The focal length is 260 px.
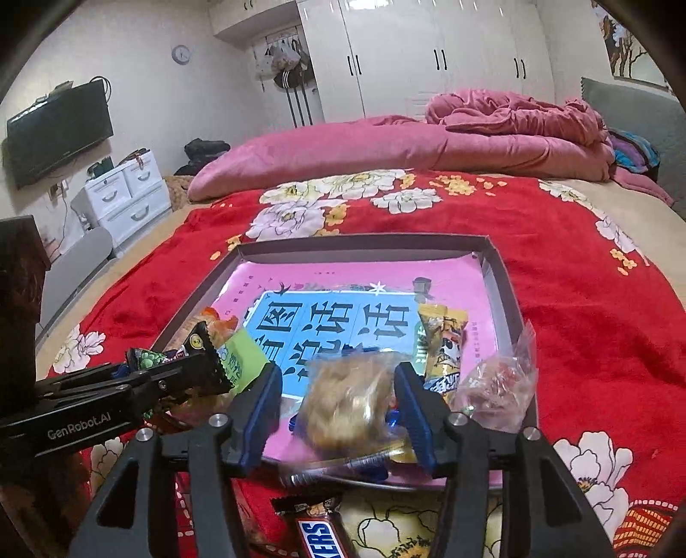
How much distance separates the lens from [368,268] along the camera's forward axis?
273 millimetres

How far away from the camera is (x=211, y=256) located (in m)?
0.377

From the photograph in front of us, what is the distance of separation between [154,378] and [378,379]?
0.391 feet

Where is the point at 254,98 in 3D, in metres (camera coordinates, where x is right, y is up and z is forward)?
(-1.068, 2.503, 2.424)

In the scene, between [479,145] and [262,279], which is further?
[479,145]

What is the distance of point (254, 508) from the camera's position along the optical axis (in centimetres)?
11.9

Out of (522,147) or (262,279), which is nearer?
(262,279)

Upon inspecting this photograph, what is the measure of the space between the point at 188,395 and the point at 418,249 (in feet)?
0.814

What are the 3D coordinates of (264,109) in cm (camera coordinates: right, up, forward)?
(-97.0, 243.8, 261.5)

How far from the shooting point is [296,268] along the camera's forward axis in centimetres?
30.2

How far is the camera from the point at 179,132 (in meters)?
1.603

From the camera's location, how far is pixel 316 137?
59.8 cm

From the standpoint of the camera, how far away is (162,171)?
154.0 cm

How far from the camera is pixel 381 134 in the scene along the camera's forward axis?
1.849ft

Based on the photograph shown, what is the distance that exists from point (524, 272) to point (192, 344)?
0.964 ft

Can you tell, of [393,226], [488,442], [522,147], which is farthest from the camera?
[522,147]

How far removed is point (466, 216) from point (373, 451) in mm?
299

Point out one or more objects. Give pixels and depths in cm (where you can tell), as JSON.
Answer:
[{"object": "pink quilt", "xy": [386, 146], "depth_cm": 53.7}, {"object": "red flowered blanket", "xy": [579, 309]}, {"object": "yellow cartoon-printed snack bag", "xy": [444, 344], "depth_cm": 14.2}]
